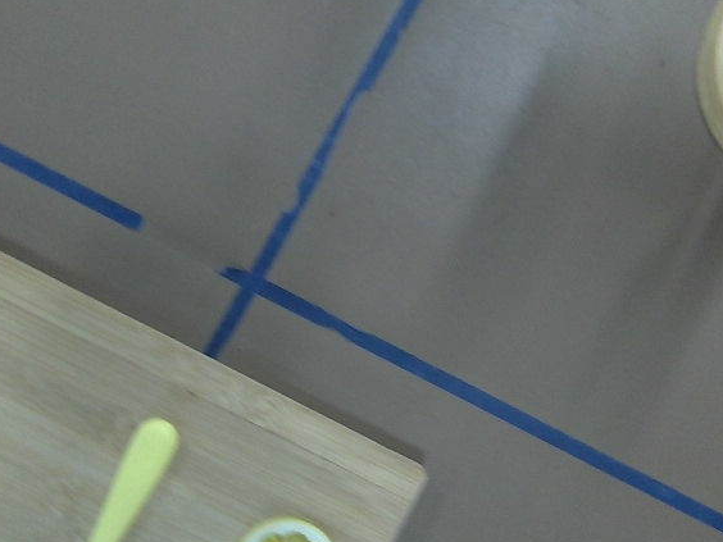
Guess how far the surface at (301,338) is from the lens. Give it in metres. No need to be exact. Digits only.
0.34
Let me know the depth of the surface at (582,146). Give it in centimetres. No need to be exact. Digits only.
36
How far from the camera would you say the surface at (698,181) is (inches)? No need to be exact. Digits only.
14
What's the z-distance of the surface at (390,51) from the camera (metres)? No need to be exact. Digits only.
0.35
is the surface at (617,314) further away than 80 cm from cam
no
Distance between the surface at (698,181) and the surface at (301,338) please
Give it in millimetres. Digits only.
256
